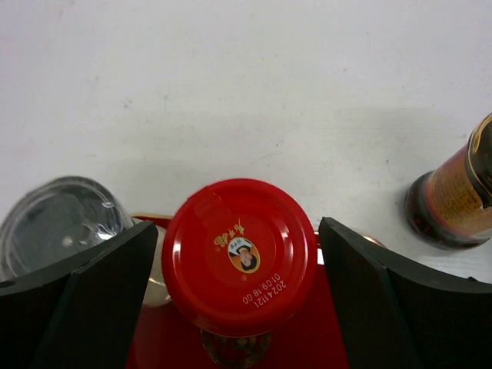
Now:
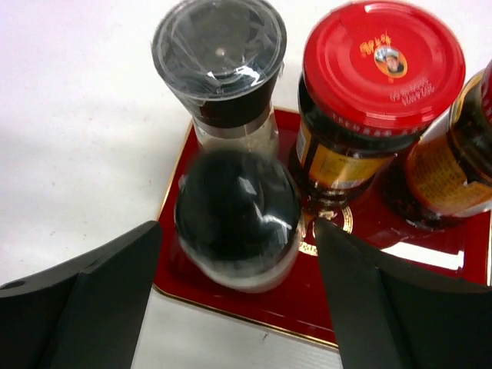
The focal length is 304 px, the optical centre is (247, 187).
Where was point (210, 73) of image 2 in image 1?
hidden
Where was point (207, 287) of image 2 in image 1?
out of view
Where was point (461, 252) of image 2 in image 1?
hidden
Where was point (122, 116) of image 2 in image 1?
hidden
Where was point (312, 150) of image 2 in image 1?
hidden
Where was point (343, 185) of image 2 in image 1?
hidden
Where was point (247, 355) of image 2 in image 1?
out of view
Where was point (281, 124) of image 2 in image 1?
hidden
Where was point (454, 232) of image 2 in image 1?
hidden
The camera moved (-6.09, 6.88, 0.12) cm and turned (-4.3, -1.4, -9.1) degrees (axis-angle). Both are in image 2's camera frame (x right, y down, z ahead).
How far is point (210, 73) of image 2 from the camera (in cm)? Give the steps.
Same point in image 1: hidden, so can't triangulate
Estimated depth ≈ 13.0 cm
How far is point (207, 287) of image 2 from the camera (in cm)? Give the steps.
Same point in image 1: out of view, so can't triangulate
Estimated depth ≈ 22.8 cm
